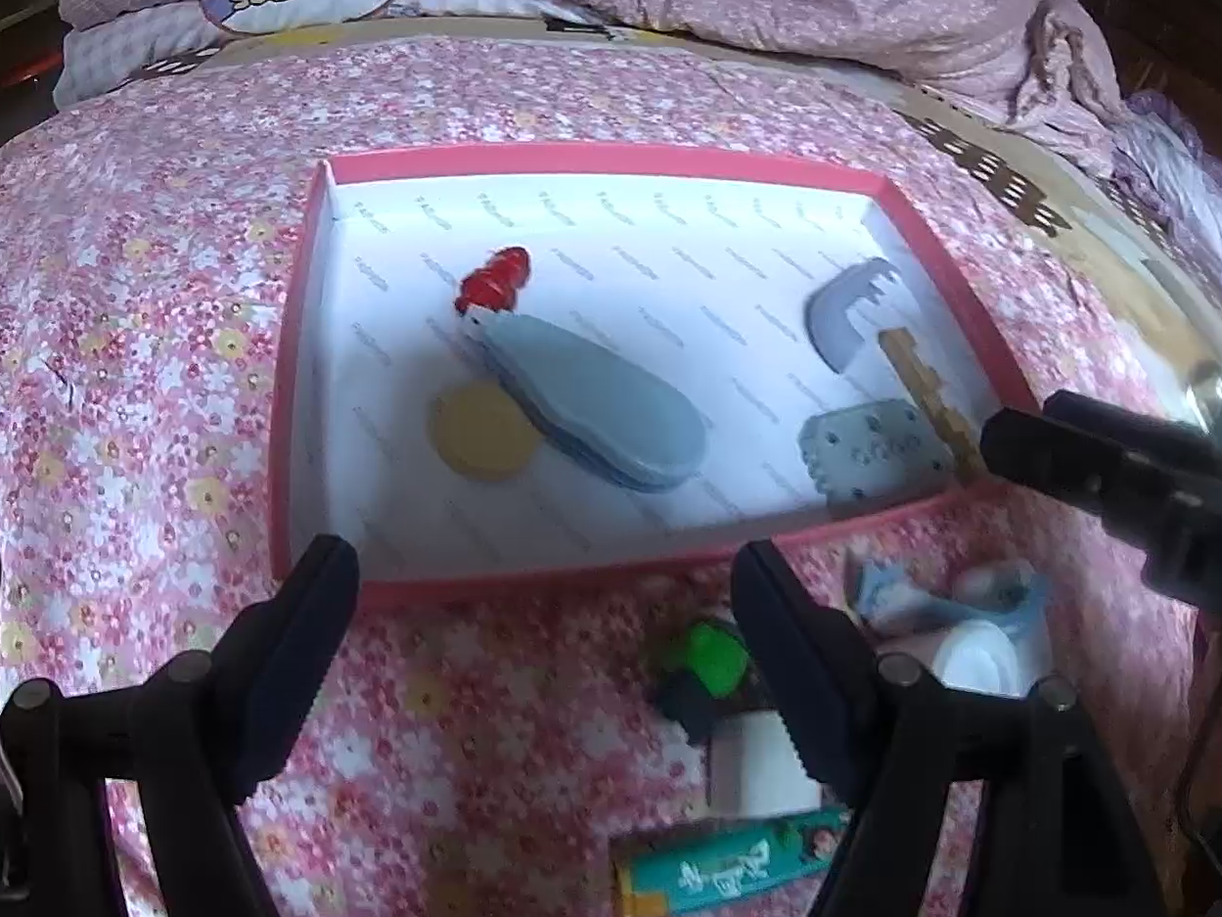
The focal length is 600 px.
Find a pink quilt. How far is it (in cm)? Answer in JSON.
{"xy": [84, 325], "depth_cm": 19.5}
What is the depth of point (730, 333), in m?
0.231
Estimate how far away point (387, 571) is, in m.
0.165
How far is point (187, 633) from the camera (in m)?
0.144
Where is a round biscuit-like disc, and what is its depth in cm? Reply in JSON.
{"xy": [480, 431], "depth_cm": 18.1}
